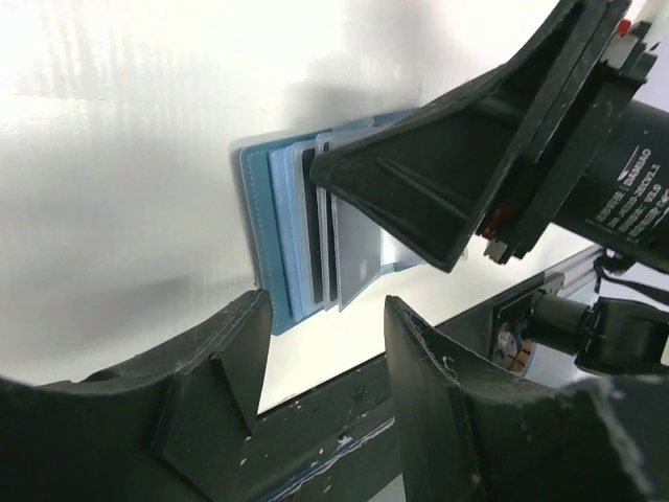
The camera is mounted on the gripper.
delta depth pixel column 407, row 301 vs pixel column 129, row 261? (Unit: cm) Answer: 14.6 cm
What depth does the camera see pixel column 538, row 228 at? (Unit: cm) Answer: 15.4 cm
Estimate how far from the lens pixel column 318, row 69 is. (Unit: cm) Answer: 21.4 cm
